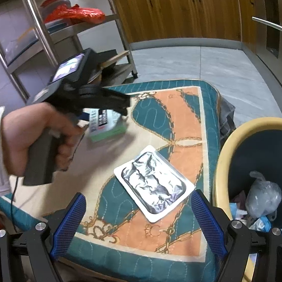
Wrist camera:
The estimated depth of the bin at 235,147 from the camera is 17.3 centimetres.
Pixel 84,38 appears at a camera distance of 90.6 centimetres.
Relative to the camera, pixel 227,50 sits at a depth of 112.4 centimetres.
The distance from the camera to the grey tiled floor at 214,69 is 88.1 centimetres.
